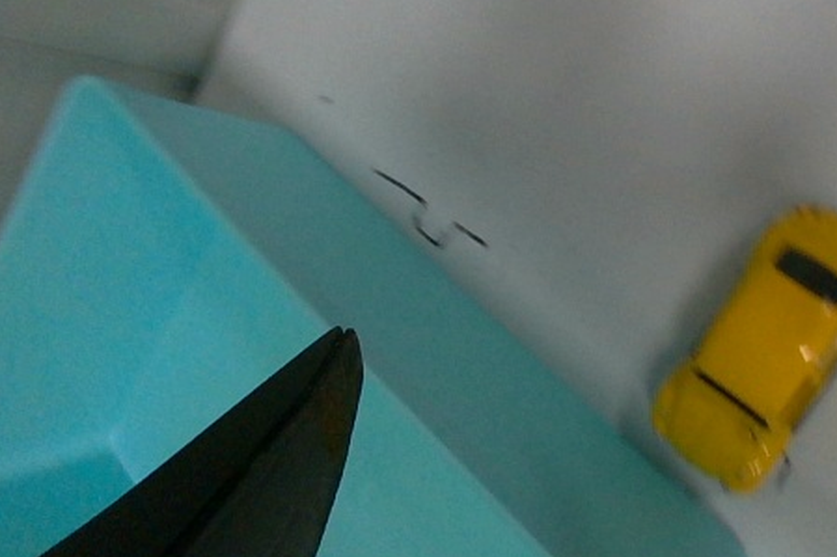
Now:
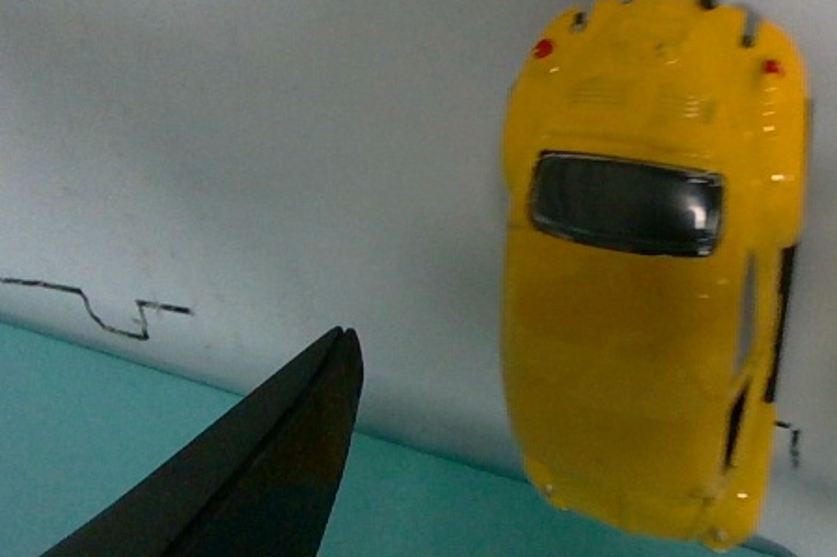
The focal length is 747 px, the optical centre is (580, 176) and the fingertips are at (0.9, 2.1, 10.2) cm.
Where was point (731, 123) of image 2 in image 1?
out of view
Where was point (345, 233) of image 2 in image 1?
[621, 249]
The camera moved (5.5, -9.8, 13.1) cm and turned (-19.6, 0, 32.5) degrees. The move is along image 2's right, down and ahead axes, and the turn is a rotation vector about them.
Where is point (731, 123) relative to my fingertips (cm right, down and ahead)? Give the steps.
In image 1: out of view, so can't triangulate
Depth: about 9.5 cm
Right of the camera = (x - centre x) * depth / focal length = (731 - 580) * 9.5 / 747 = 1.9 cm
Down from the camera = (y - centre y) * depth / focal length = (123 - 176) * 9.5 / 747 = -0.7 cm
Offset = (right, down, depth) - fingertips = (1.9, -0.7, 9.5) - (0.9, 2.1, 10.2) = (1.0, -2.8, -0.7) cm
Would the fingertips close on that exact spot? no
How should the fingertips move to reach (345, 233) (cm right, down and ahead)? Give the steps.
In image 1: (621, 249)
Lens distortion: small
With the camera's turn undone = (621, 249) rotated by (19.6, 0, -32.5) degrees = (583, -32)
Parallax in y = -32 - 233 = -265 px
Pixels from centre = -32 - 176 = -208 px
Depth = (focal length * move down - pixels from centre * move ahead) / parallax = (747 * (-9.8) - (-208) * 13.1) / (-265) = (-7320.6 - (-2724.8)) / (-265) = -4595.8 / (-265) = 17.3 cm
Right of the camera = (x - centre x) * depth / focal length = (345 - 580) * 17.3 / 747 = -5.4 cm
Down from the camera = (y - centre y) * depth / focal length = (233 - 176) * 17.3 / 747 = 1.3 cm
Offset = (right, down, depth) - fingertips = (-5.4, 1.3, 17.3) - (0.9, 2.1, 10.2) = (-6.3, -0.8, 7.1) cm
Would the fingertips close on that exact spot? no
